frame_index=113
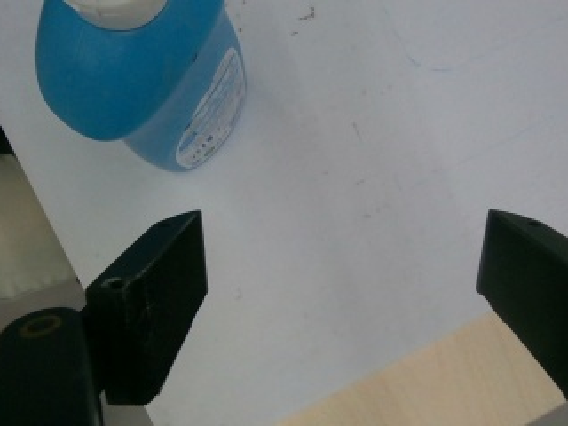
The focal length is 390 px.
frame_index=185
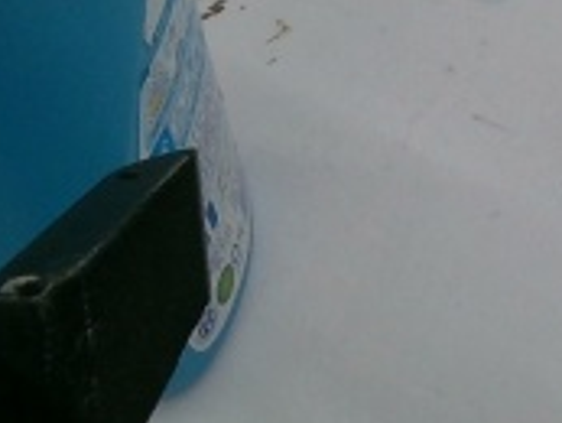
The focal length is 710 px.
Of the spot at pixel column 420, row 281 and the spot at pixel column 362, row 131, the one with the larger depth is the spot at pixel column 362, row 131.
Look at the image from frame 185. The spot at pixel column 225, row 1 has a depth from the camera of 31 centimeters.
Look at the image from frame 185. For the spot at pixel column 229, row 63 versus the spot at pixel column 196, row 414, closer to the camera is the spot at pixel column 196, row 414.
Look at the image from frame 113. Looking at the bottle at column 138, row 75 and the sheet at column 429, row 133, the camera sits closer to the bottle.
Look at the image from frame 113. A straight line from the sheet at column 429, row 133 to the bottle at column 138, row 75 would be 24 centimeters long.
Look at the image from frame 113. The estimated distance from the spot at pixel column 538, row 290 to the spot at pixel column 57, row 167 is 31 centimeters.
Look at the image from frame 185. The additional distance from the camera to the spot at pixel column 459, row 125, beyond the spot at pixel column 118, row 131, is 13 centimeters.
